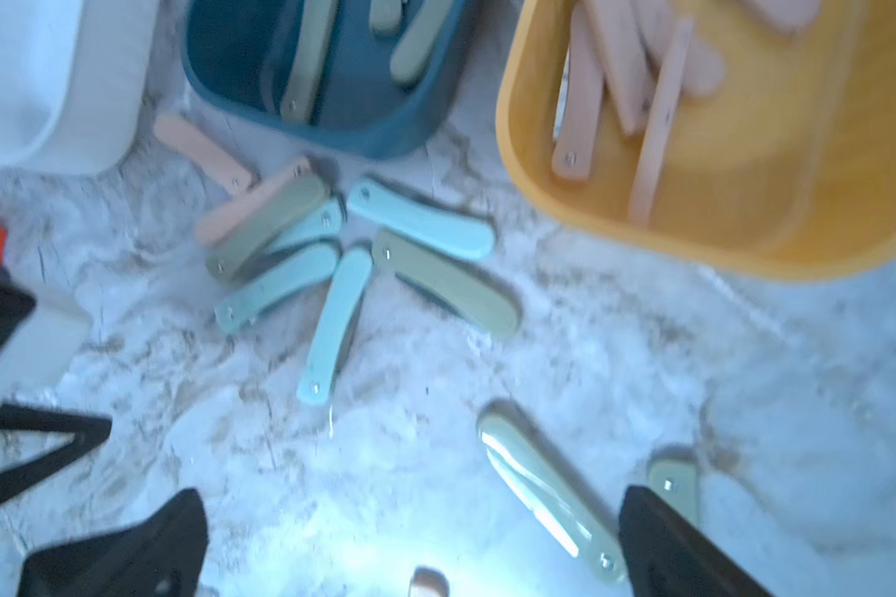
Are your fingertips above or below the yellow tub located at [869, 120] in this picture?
In the picture, the fingertips are below the yellow tub located at [869, 120].
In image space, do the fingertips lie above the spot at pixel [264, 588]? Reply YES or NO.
YES.
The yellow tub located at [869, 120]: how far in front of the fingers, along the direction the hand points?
About 5 inches, forward only.
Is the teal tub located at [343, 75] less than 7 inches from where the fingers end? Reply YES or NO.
NO
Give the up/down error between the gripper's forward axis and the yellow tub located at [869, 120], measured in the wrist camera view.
Target offset 2 inches up.
